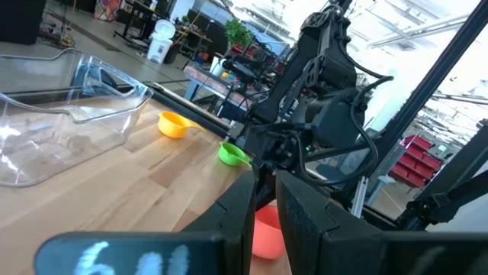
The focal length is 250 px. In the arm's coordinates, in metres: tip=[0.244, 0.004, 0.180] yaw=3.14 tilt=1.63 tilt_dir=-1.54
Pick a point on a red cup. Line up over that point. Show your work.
Red cup: at (268, 243)
Spot straight below the gripper: below the picture
Error right in the picture ≈ 0.105 m
Error up in the picture ≈ 0.188 m
Picture right, in the arm's axes = (cos(yaw), sin(yaw)) = (cos(3.14), sin(3.14)) = (-1.000, 0.002)
Picture up, in the arm's axes = (-sin(yaw), cos(yaw)) = (-0.002, -1.000)
Move = error right × picture right + error up × picture up = 0.105 × (-1.000, 0.002) + 0.188 × (-0.002, -1.000) = (-0.105, -0.188) m
Target = tip + move = (0.244, 0.004) + (-0.105, -0.188) = (0.139, -0.184) m
Length of the move = √((-0.105)² + (-0.188)²) = 0.215 m
Lined up already (within 0.02 m)? 0.215 ≥ 0.02, so no
